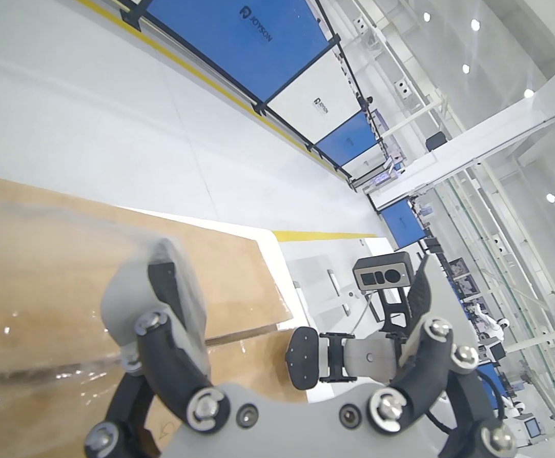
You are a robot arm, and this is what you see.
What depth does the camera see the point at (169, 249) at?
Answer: 10 cm.
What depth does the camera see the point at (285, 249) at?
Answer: 203 cm.
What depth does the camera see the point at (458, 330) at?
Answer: 8 cm.
